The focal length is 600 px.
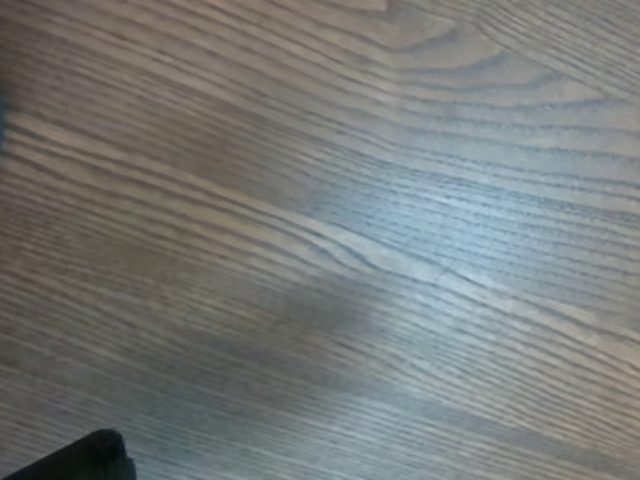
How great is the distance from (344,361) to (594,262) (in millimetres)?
148

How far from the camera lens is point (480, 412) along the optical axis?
0.31 meters

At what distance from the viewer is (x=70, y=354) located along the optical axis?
310mm

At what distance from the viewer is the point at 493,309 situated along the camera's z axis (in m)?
0.31

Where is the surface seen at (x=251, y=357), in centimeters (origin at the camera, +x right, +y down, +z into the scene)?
(-3.3, 6.0, 31.1)

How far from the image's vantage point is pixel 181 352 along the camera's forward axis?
12.21 inches

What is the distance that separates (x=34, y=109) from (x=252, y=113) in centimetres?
10.1

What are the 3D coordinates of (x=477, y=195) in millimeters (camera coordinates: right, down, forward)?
(84, -24, 312)

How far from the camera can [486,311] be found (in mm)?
312

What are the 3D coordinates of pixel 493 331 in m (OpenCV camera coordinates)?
(0.094, 0.050, 0.312)

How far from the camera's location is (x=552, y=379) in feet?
1.02

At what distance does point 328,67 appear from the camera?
0.31m

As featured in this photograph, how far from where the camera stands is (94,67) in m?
0.31

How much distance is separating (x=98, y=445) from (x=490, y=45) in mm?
287

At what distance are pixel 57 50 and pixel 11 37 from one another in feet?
0.07

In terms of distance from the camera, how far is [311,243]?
31.1 centimetres

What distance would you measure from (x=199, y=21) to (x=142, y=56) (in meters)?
0.03

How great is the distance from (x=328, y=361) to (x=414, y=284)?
0.196ft
